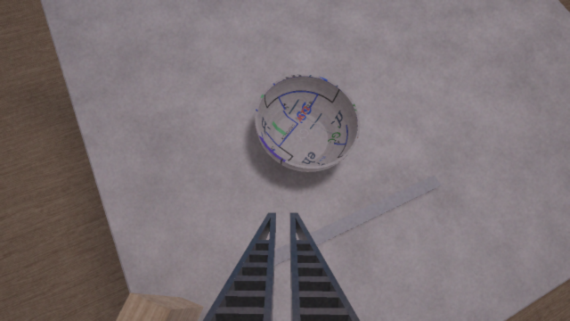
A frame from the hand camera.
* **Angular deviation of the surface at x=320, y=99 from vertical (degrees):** 31
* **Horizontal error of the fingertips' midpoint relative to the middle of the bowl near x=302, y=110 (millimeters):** 164
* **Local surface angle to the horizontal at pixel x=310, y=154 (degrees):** 1
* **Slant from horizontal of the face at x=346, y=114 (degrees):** 70
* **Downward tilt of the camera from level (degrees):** 67
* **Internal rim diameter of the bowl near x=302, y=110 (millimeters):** 118
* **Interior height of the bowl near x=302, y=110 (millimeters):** 48
